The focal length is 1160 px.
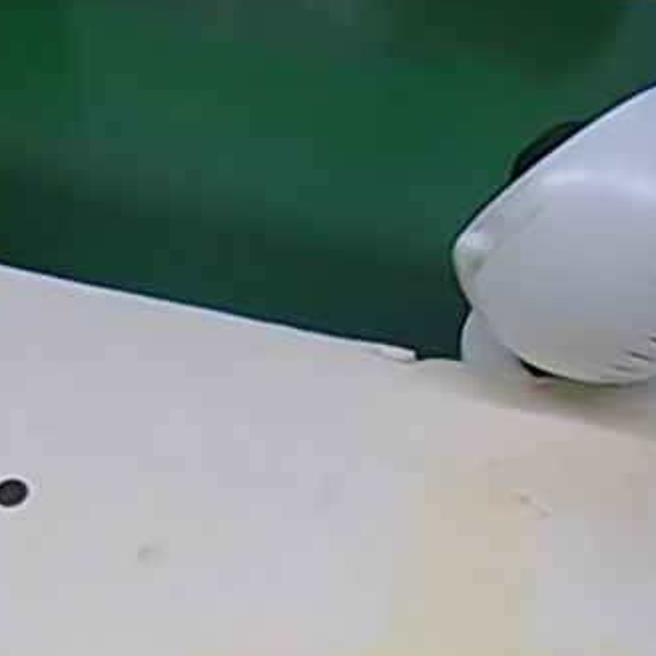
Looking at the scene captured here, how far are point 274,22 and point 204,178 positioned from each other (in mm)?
197

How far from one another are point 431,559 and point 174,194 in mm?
993

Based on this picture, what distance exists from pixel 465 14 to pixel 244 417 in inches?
37.38

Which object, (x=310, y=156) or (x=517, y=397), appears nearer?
(x=517, y=397)

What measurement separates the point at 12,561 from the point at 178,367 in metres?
0.089

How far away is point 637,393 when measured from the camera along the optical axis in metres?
0.432

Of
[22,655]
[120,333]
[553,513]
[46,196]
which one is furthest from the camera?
[46,196]

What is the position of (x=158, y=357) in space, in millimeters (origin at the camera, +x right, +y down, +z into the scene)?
(-61, 11, 431)

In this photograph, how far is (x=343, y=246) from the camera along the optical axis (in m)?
1.414

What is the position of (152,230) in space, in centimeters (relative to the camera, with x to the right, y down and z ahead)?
(-20.0, -11.3, 134.3)

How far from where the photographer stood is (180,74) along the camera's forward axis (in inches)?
49.58

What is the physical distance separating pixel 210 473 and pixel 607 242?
154 mm

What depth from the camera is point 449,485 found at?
40.2cm

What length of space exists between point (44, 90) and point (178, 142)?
15.5cm

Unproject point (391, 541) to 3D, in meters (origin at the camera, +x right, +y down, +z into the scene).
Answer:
(0.021, 0.070, 0.386)

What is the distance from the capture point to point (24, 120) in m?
1.230

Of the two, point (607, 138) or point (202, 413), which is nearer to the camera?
point (607, 138)

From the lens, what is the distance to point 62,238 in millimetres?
1309

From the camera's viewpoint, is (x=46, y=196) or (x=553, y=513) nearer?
(x=553, y=513)

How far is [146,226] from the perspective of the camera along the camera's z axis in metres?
1.336

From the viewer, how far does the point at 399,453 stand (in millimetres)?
409

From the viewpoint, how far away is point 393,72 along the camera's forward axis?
4.266 feet

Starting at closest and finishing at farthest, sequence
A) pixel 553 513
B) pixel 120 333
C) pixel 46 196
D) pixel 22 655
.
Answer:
pixel 22 655
pixel 553 513
pixel 120 333
pixel 46 196
